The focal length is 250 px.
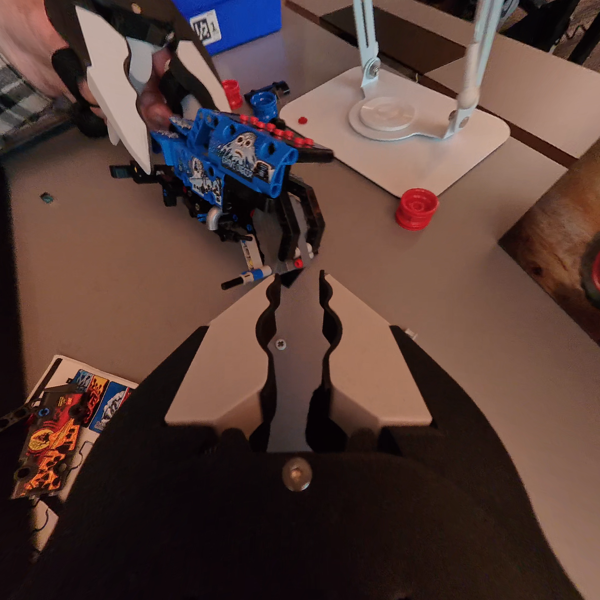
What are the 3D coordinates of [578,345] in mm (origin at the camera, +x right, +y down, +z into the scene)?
(191, 31, 172)

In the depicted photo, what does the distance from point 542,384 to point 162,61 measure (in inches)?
15.25

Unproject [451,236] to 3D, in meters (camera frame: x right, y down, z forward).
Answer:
(0.132, -0.056, 0.220)

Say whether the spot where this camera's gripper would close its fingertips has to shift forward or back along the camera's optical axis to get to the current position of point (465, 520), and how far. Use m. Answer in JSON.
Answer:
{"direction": "back", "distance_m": 0.109}

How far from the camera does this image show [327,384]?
3.07 inches

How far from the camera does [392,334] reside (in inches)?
3.54

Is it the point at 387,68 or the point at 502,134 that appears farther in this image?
the point at 387,68

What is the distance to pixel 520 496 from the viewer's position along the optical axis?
50 mm

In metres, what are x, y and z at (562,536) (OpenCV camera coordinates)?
(0.137, 0.123, 0.131)

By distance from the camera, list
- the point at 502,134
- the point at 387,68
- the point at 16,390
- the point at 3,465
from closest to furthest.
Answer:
the point at 3,465 < the point at 16,390 < the point at 502,134 < the point at 387,68

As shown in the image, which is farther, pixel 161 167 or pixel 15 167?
pixel 15 167

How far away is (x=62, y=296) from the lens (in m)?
0.22

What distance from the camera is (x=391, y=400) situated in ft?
0.22

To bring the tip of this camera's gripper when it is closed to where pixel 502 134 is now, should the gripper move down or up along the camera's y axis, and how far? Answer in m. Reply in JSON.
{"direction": "up", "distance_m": 0.161}

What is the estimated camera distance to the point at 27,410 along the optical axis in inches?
6.33

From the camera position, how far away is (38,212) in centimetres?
26.9

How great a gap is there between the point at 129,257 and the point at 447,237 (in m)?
0.29

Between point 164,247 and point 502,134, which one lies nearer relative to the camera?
point 164,247

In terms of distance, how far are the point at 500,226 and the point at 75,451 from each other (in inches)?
14.41

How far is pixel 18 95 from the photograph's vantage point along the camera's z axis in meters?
0.24

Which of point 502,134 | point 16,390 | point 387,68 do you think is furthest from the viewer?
point 387,68

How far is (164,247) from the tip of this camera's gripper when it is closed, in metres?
0.16

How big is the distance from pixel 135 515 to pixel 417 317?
0.620 feet

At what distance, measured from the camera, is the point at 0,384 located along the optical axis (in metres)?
0.17

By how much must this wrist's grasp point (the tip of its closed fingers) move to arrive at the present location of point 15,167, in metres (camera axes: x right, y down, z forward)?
(-0.346, -0.147, 0.154)

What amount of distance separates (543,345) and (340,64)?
43.1cm

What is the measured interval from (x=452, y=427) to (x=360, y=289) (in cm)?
14.8
